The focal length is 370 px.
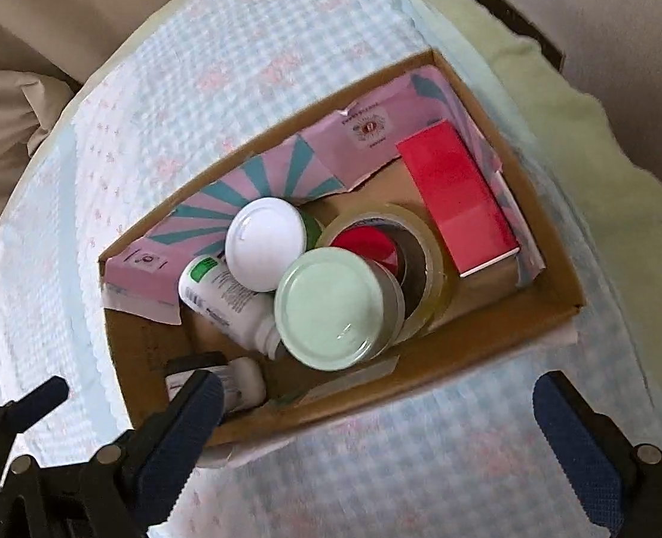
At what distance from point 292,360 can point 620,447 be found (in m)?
0.25

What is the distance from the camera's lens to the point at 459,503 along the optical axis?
0.723 feet

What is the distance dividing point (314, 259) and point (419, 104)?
0.12m

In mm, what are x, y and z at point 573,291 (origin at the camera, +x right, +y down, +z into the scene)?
(109, 10, 139)

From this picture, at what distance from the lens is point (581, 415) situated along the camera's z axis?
0.232 feet

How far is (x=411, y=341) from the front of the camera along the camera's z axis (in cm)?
23.9

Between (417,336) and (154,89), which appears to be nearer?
(417,336)

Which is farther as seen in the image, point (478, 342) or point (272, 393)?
point (272, 393)

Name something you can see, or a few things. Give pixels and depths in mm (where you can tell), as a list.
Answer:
- green-lidded jar (337, 308): 198 mm
- cardboard box (495, 335): 159 mm
- red carton (459, 201): 218 mm
- tape roll (423, 251): 231 mm
- black lid (196, 361)
- white-lidded jar (265, 251): 259 mm

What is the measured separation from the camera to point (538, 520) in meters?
0.19

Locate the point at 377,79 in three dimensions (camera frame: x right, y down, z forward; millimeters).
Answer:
(25, -113, 197)

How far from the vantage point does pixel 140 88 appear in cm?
46.5

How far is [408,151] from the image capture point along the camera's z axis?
0.778ft

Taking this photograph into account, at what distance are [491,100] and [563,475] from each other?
30.0 cm

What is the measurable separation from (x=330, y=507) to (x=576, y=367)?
0.23 meters

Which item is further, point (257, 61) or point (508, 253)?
point (257, 61)

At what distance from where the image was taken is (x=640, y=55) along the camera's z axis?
0.24 m

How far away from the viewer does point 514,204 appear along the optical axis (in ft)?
0.55
